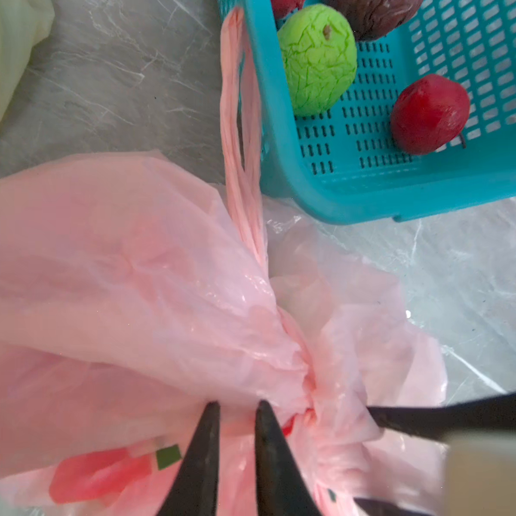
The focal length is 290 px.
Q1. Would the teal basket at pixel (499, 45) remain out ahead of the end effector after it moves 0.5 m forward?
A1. nope

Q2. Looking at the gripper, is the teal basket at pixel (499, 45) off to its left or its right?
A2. That's right.

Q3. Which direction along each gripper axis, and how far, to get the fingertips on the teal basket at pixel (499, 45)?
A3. It's 0.216 m right, 0.124 m up and 0.224 m forward.

